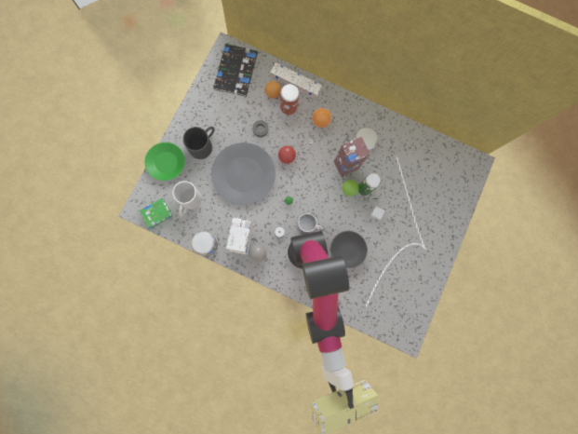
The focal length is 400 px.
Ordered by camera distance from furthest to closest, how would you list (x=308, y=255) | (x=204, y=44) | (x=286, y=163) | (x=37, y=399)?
(x=204, y=44), (x=37, y=399), (x=286, y=163), (x=308, y=255)

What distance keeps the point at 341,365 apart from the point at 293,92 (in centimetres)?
90.6

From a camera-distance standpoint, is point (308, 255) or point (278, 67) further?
point (278, 67)

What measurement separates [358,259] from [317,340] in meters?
0.382

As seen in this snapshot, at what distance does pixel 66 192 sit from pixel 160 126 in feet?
2.017

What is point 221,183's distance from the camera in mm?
1440

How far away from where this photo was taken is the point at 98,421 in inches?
77.74

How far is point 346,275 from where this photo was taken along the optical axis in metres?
0.952

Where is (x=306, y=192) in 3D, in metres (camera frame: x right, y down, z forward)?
(0.066, -0.091, 1.459)

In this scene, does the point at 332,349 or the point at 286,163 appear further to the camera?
the point at 286,163

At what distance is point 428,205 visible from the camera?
1470 mm

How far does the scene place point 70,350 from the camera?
202.1 cm

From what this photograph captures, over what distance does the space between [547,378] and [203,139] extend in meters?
2.130

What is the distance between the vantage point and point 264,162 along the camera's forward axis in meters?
1.459

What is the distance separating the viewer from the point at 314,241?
117.9cm

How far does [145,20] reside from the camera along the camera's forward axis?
231.9cm

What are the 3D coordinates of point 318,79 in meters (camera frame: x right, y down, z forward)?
(0.115, -0.530, 1.530)
